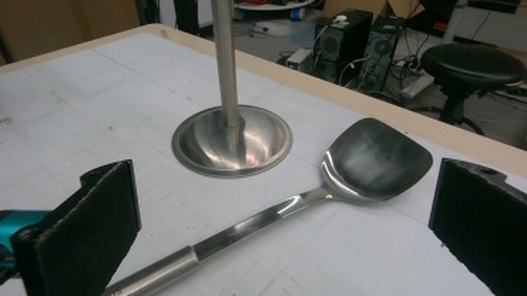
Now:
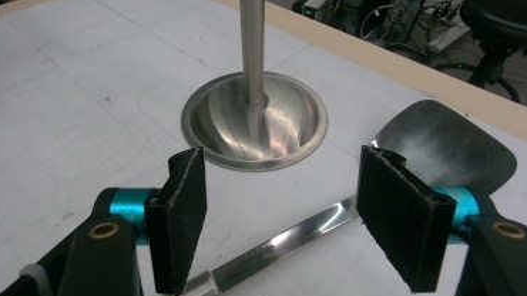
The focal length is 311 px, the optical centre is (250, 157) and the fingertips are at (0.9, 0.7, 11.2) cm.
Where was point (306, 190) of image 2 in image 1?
[272, 190]
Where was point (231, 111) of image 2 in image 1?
[213, 133]
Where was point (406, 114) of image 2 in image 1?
[351, 129]
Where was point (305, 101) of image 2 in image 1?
[275, 125]
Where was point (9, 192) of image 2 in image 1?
[27, 199]
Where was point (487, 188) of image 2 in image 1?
[411, 178]
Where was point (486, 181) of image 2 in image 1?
[410, 173]
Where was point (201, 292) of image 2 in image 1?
[184, 261]
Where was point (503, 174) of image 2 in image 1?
[422, 167]
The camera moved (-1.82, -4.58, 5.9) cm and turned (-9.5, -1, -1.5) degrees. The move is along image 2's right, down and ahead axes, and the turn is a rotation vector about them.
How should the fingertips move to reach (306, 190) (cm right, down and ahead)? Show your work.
Match in image 1: (272, 190)
Lens distortion: small
With the camera's turn undone = (272, 190) rotated by (9.5, 1, 1.5) degrees = (277, 139)
Shift in y = 139 − 190 = -51 px
Pixels from centre = 139 − 157 = -18 px
Depth = (focal length × move down − pixels from centre × move ahead) / shift = (311 × (-4.58) − (-18) × 5.9) / (-51) = (-1424.38 − (-106.2)) / (-51) = -1318.18 / (-51) = 25.8 cm
Right of the camera = (x − centre x) × depth / focal length = (306 − 250) × 25.8 / 311 = 4.6 cm
Down from the camera = (y − centre y) × depth / focal length = (190 − 157) × 25.8 / 311 = 2.7 cm
Offset = (right, down, depth) − fingertips = (4.6, 2.7, 25.8) − (0.9, 0.7, 11.2) = (3.7, 2.0, 14.6) cm
If I closed now, would that point be between the fingertips? no
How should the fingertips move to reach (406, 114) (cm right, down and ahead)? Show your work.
Match in image 1: (351, 129)
Lens distortion: small
With the camera's turn undone = (351, 129) rotated by (9.5, 1, 1.5) degrees = (361, 78)
Shift in x = 361 − 406 = -45 px
Pixels from centre = 361 − 250 = 111 px
Depth = (focal length × move right − pixels from centre × move ahead) / shift = (311 × (-1.82) − 111 × 5.9) / (-45) = (-566.02 − 654.9) / (-45) = -1220.92 / (-45) = 27.1 cm
Right of the camera = (x − centre x) × depth / focal length = (406 − 250) × 27.1 / 311 = 13.6 cm
Down from the camera = (y − centre y) × depth / focal length = (114 − 157) × 27.1 / 311 = -3.7 cm
Offset = (right, down, depth) − fingertips = (13.6, -3.7, 27.1) − (0.9, 0.7, 11.2) = (12.7, -4.4, 15.9) cm
If I closed now, would that point be between the fingertips? no
